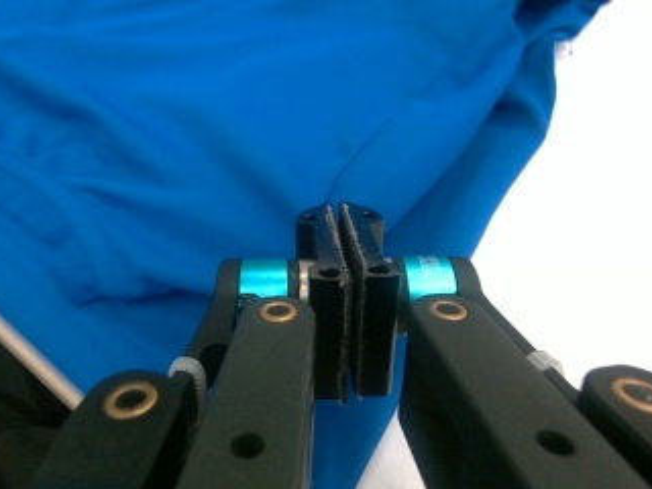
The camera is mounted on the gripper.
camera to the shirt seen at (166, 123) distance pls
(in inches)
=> Roughly 7 in.
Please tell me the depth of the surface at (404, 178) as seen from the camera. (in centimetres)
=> Roughly 18 cm.
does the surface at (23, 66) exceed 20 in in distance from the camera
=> No.
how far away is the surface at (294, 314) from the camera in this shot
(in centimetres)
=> Roughly 7 cm.
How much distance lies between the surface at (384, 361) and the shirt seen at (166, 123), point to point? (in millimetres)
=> Roughly 148 mm.
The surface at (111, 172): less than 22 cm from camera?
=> Yes.
